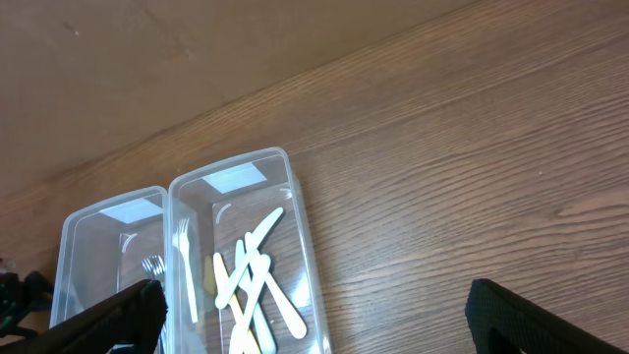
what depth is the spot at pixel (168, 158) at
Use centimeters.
~61.7 centimeters
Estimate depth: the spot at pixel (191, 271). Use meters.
~0.497 meters
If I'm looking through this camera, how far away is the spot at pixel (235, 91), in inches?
~23.8 inches
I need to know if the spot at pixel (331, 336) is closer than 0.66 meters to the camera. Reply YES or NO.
YES
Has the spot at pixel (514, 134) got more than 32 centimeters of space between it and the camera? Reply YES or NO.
YES
